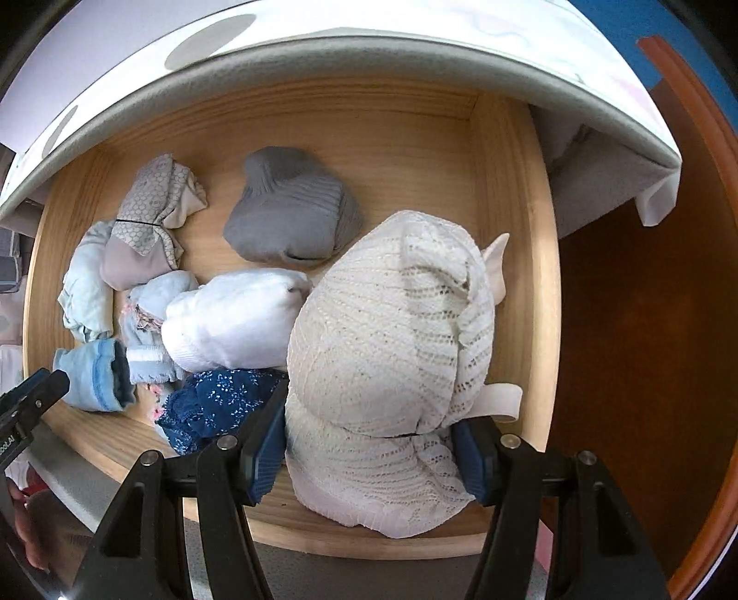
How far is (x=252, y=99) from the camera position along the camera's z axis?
7.01 inches

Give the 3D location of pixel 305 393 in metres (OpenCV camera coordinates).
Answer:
(-0.019, 0.027, 0.085)

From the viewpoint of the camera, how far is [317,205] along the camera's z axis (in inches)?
5.98

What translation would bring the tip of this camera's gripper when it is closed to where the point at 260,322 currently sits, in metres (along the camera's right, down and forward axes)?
(-0.053, -0.030, 0.004)

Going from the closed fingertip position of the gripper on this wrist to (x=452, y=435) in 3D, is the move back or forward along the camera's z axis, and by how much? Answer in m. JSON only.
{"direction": "back", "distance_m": 0.040}

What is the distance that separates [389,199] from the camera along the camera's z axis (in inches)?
7.53

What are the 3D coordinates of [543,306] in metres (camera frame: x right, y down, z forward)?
(0.076, -0.002, 0.105)

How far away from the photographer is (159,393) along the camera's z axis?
0.161 metres

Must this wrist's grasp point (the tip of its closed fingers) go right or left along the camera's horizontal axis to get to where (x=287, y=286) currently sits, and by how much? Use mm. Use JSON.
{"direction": "left", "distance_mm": 39}

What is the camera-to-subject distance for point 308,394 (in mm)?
85

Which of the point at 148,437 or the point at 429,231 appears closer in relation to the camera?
the point at 429,231

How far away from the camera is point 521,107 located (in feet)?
0.377

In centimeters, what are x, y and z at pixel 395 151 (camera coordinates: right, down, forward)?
(2.3, -12.3, 19.4)

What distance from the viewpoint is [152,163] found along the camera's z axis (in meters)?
0.154

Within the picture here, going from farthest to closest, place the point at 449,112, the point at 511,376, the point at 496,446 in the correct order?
the point at 449,112 > the point at 511,376 > the point at 496,446

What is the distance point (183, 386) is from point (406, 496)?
0.166m

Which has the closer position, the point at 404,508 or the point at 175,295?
the point at 404,508

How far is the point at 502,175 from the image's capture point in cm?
14.2

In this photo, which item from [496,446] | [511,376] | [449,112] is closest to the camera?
[496,446]

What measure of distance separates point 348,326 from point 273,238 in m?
0.101

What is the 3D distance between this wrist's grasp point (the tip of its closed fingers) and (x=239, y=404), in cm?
7.4

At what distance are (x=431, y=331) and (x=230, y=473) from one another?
6.9 cm

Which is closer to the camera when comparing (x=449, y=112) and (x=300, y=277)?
(x=300, y=277)

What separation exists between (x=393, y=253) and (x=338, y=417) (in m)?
0.051

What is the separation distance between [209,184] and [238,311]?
0.148m

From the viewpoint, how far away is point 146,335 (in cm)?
15.1

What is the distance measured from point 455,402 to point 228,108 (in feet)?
0.914
